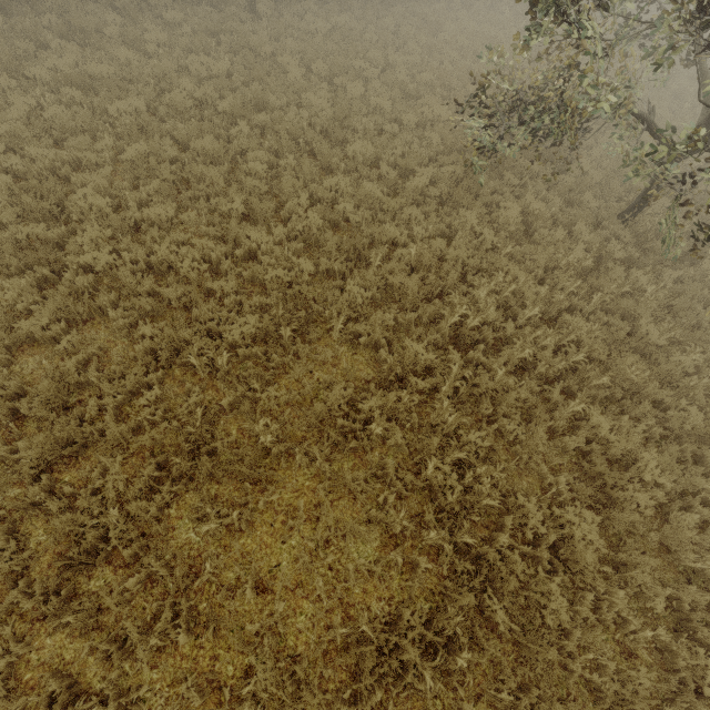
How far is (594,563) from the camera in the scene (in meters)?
5.05

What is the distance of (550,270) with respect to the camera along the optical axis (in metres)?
8.38

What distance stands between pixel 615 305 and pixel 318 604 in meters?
8.28

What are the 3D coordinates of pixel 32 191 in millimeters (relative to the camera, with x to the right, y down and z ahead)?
(-5911, -3001, 6512)

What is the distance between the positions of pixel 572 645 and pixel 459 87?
52.8 feet

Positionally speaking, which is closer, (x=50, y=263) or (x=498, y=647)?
(x=498, y=647)

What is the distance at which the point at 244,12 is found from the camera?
1306 centimetres

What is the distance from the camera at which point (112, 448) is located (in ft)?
16.9

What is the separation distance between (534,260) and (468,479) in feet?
19.3

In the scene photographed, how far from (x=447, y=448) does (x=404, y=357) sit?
1.76 m

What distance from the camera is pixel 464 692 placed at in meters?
4.16

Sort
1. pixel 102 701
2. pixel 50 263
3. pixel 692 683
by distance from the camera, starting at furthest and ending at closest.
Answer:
1. pixel 50 263
2. pixel 692 683
3. pixel 102 701

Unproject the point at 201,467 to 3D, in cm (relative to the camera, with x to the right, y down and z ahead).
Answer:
(-210, 154, 486)

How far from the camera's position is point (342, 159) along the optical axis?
31.9ft

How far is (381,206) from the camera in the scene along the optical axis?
8758 millimetres

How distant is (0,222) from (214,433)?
20.0 feet

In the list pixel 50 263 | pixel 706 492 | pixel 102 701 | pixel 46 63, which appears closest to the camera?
pixel 102 701

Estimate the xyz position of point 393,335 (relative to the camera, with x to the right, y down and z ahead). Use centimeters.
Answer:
(71, -36, 657)

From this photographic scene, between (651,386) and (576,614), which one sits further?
(651,386)

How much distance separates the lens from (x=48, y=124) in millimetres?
8219

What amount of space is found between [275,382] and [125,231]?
4.46m

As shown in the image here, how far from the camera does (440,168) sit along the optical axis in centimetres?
955

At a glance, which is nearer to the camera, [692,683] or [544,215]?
[692,683]
